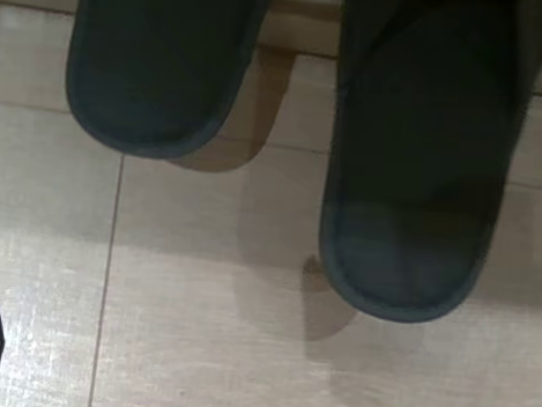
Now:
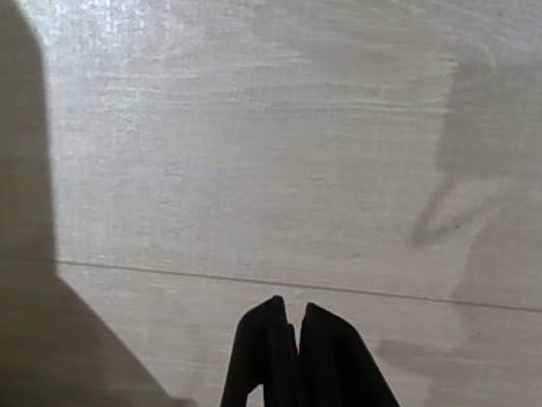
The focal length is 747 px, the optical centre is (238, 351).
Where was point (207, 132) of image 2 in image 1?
out of view
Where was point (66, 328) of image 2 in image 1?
out of view
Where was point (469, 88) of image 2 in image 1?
out of view
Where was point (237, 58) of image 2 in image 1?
out of view
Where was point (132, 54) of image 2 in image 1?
out of view
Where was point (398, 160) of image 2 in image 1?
out of view
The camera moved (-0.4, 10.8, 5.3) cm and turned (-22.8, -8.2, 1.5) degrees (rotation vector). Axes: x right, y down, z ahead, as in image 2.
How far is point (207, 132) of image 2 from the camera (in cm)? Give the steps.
In image 1: out of view, so can't triangulate
Estimated depth ≈ 43.8 cm
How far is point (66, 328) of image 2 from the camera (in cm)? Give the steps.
In image 1: out of view, so can't triangulate
Estimated depth ≈ 50.4 cm
